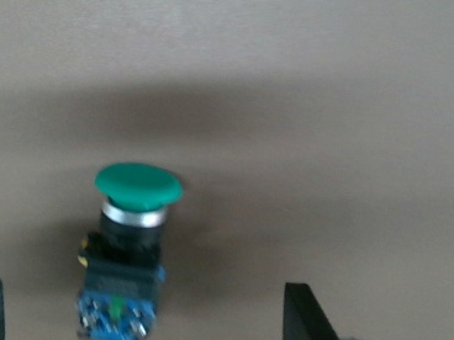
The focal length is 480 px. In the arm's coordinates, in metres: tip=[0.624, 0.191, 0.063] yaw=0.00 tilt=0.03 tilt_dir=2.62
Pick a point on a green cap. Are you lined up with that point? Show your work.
Green cap: at (136, 187)
Spot straight below the gripper: (157, 245)
Gap right in the image ≈ -0.008 m
Gap up in the image ≈ 0.028 m
Image right, in the arm's axes = (cos(yaw), sin(yaw)) = (cos(0.00), sin(0.00)) = (1.000, 0.000)
Image up, in the arm's axes = (-sin(yaw), cos(yaw)) = (0.000, 1.000)
Move = gap right × image right + gap up × image up = -0.008 × (1.000, 0.000) + 0.028 × (0.000, 1.000) = (-0.008, 0.028) m
Goal = tip + move = (0.624, 0.191) + (-0.008, 0.028) = (0.616, 0.219) m
Length of the move = √((-0.008)² + 0.028²) = 0.029 m
Lined up (within 0.02 m)? 0.029 ≥ 0.02, so no
